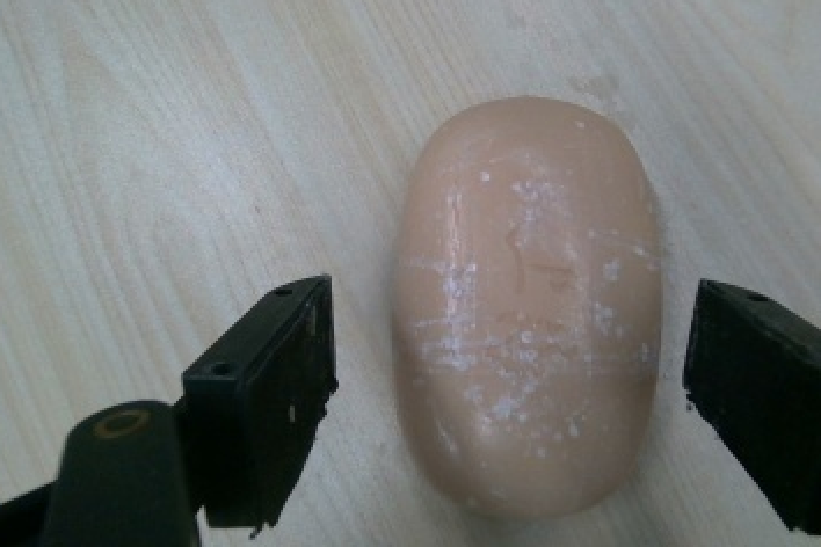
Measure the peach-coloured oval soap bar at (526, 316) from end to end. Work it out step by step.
Real size ≈ 9.1 cm
Edge pixels: (526, 98), (526, 515)
Size in the image = 515 - 98 = 417 px
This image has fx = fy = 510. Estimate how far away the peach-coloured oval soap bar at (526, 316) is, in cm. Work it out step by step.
Depth = focal length * real size / size in the image = 510 * 9.1 / 417 = 11.1 cm
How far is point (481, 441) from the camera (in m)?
0.102
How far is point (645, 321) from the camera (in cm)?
10.6
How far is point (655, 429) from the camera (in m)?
0.125
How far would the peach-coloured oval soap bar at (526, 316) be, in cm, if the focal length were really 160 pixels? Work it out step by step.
Depth = focal length * real size / size in the image = 160 * 9.1 / 417 = 3.5 cm
